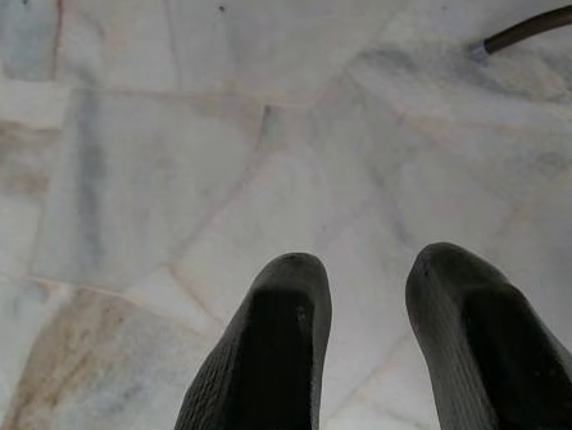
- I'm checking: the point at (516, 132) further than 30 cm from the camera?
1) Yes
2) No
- 1
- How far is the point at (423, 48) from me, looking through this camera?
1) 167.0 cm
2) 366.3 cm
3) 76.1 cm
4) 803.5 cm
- 3
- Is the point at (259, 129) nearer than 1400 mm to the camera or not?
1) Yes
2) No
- 1
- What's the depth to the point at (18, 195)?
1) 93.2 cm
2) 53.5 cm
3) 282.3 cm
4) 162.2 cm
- 1
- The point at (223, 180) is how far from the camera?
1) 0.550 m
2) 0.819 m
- 2
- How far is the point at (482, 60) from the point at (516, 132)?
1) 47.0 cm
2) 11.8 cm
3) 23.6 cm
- 2
